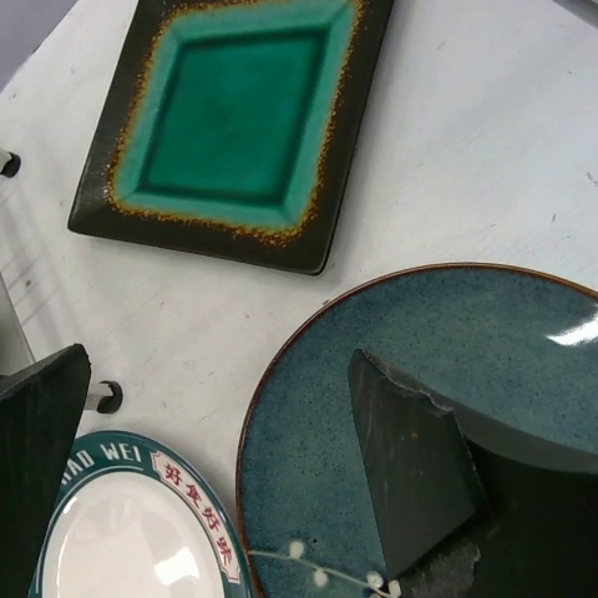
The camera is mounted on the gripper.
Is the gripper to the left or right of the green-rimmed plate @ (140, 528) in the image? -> Right
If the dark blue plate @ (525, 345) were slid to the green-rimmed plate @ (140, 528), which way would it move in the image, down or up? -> Down
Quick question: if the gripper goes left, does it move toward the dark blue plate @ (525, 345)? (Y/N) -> N
